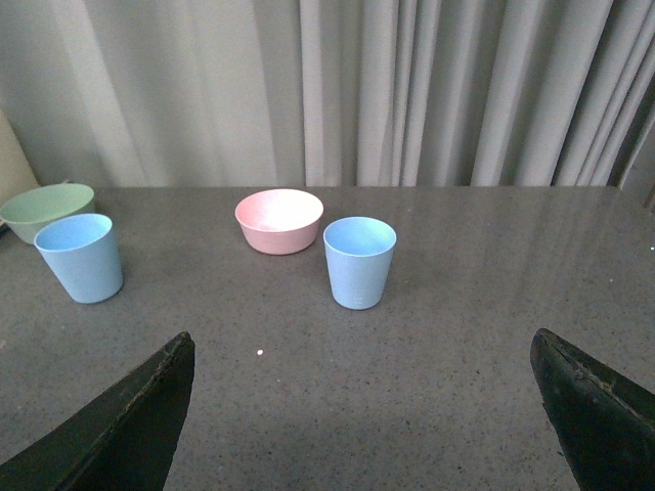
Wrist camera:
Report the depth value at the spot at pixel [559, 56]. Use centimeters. 61.9
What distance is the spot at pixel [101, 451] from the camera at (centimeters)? 6.4
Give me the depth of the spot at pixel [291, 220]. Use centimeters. 61.4
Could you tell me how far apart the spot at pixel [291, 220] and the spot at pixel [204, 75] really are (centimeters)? 27.2
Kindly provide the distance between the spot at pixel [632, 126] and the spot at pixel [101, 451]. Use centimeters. 84.5
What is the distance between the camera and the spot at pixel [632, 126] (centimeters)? 66.8
